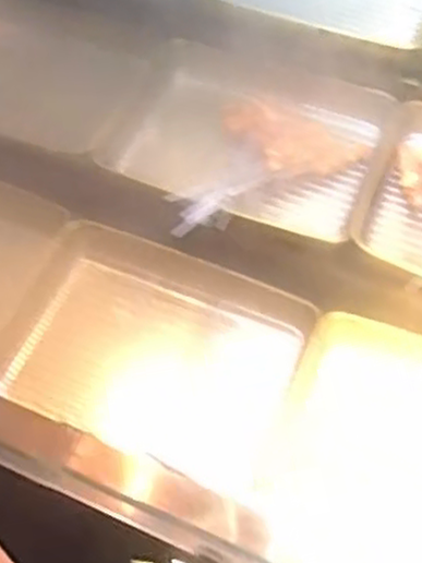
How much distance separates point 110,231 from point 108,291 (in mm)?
79

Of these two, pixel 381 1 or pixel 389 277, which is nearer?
pixel 389 277

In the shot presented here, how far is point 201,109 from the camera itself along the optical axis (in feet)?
3.621

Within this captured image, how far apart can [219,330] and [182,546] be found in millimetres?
345

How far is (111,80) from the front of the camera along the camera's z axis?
112.8 cm

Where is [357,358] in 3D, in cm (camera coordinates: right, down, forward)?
(17.3, 8.9, 97.6)

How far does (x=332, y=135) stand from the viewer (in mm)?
1081

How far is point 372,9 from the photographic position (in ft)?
4.086

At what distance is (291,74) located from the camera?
3.639 feet

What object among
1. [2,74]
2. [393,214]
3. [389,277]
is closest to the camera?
[389,277]

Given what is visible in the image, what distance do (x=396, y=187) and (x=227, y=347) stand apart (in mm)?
301

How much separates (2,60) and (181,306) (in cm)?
45.2

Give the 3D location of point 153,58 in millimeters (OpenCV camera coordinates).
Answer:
(-85, -325, 1148)

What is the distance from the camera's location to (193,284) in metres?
1.059

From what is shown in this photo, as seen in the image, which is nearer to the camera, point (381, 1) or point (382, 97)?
point (382, 97)

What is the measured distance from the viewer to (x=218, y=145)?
1.052m

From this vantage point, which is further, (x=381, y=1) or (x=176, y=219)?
(x=381, y=1)

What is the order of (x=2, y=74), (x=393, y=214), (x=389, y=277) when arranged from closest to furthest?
(x=389, y=277), (x=393, y=214), (x=2, y=74)

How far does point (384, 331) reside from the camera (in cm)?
97.4

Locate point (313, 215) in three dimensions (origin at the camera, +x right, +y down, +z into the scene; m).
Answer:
(0.138, -0.089, 1.087)

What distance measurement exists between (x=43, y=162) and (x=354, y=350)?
47.2 cm

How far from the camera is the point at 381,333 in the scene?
97.5 cm

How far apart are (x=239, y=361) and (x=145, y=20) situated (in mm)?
508
